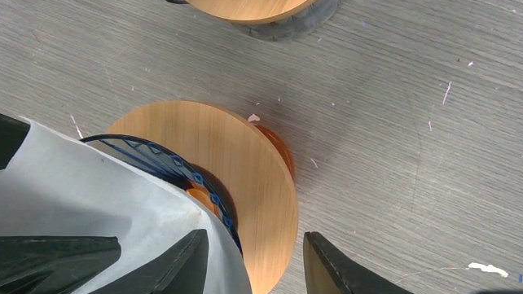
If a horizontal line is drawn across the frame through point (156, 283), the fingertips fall above it.
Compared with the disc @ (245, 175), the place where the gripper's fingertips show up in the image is lower.
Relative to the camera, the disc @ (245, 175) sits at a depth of 6.7 in.
